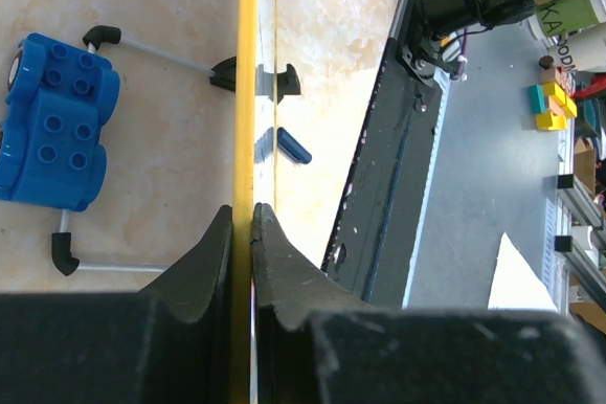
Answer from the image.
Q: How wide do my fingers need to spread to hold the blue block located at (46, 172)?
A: 5.0 centimetres
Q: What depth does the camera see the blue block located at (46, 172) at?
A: 23.1 centimetres
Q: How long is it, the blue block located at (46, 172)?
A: 9.4 centimetres
